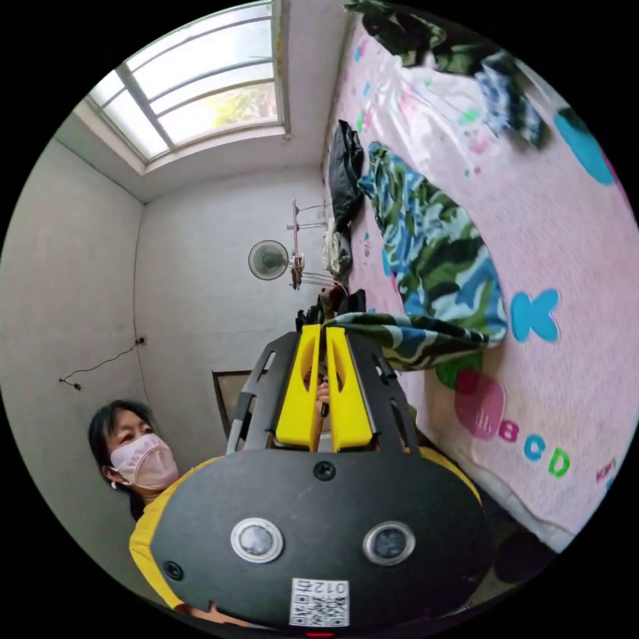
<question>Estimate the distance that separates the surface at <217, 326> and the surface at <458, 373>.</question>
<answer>2353 millimetres</answer>
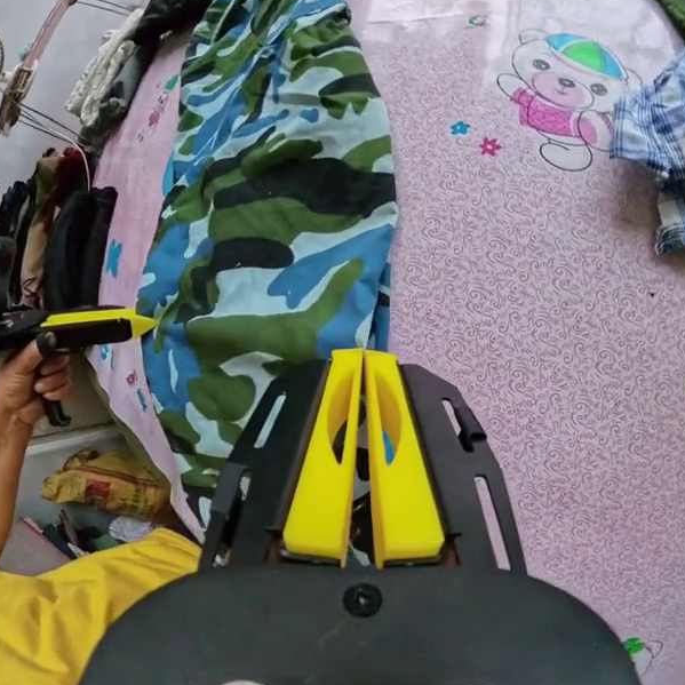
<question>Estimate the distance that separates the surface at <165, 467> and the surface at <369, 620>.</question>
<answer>590 millimetres</answer>
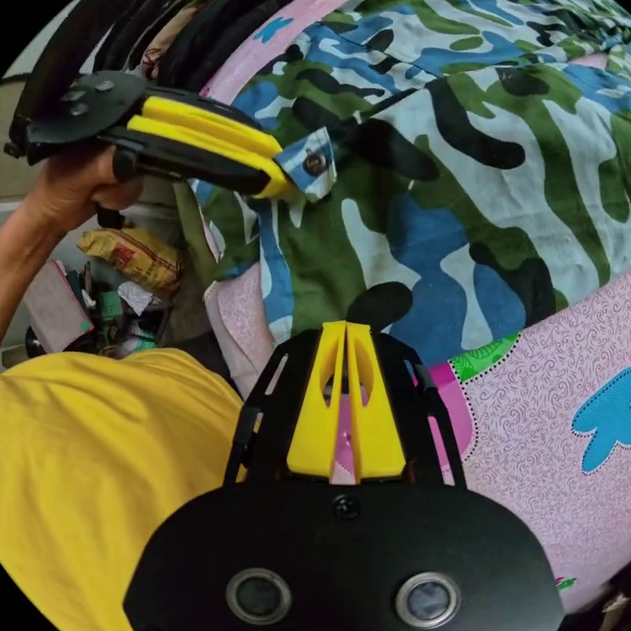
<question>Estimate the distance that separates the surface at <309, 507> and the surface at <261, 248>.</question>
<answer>238 millimetres</answer>
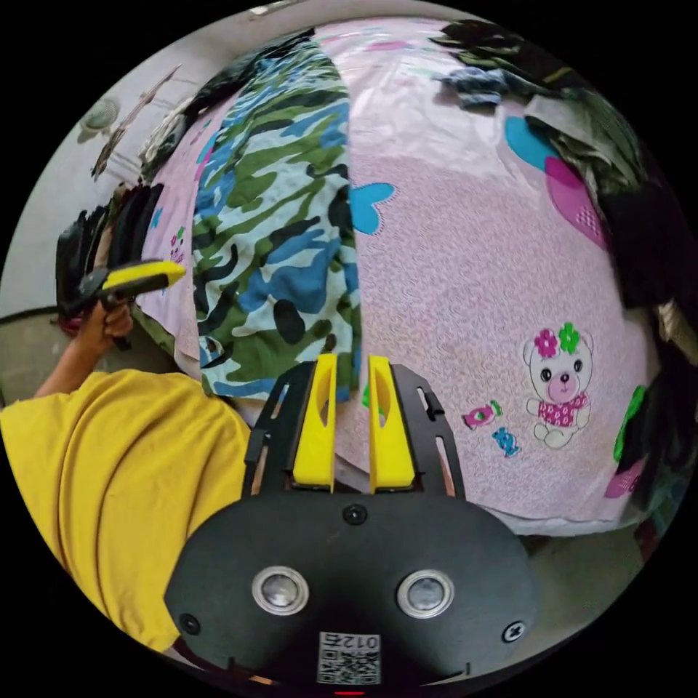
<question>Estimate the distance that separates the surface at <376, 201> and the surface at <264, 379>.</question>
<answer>267 millimetres</answer>
